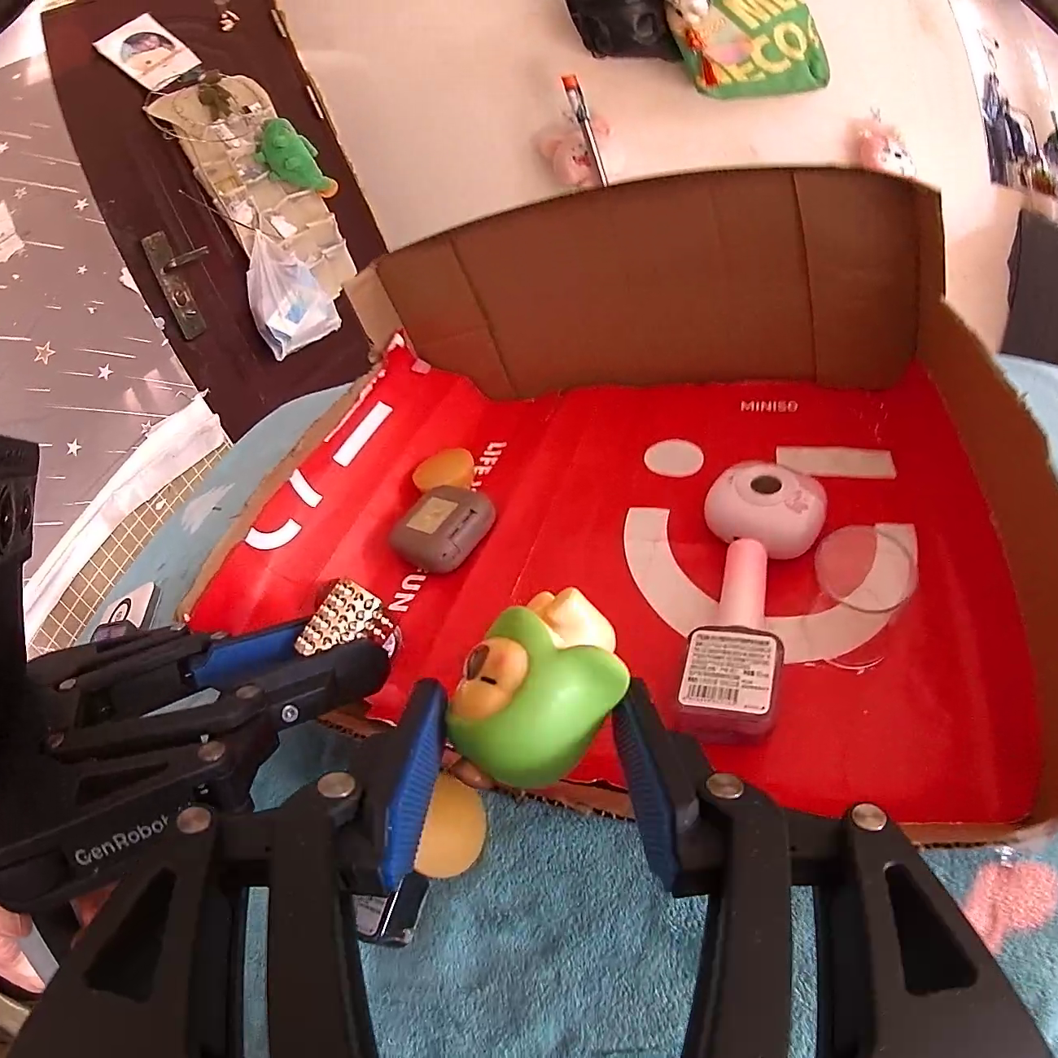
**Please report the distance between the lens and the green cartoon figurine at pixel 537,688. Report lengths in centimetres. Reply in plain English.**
The camera sees the green cartoon figurine at pixel 537,688 at a depth of 10.1 cm.

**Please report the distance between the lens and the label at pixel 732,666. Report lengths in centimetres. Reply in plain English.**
The camera sees the label at pixel 732,666 at a depth of 14.6 cm.

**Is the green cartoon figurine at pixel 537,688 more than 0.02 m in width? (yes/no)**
Yes

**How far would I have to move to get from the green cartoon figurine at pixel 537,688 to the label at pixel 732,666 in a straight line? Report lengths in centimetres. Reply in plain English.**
Going straight from the green cartoon figurine at pixel 537,688 to the label at pixel 732,666 covers 7.7 cm.

